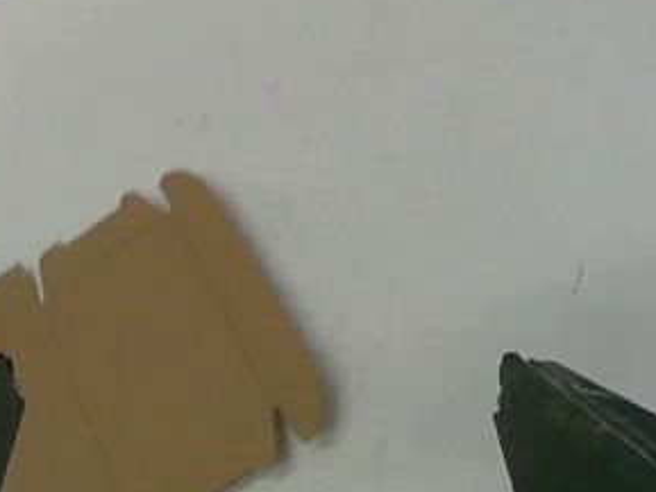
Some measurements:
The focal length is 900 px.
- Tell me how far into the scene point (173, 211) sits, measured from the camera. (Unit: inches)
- About 18.1 inches
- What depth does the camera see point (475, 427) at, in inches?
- About 14.9 inches
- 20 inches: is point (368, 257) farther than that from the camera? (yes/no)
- No
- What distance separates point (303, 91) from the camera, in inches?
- About 19.1 inches
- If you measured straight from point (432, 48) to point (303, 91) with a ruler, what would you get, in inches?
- About 2.9 inches
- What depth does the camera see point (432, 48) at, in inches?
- About 19.0 inches
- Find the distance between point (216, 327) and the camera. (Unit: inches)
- About 16.6 inches
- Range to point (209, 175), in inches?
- About 18.4 inches
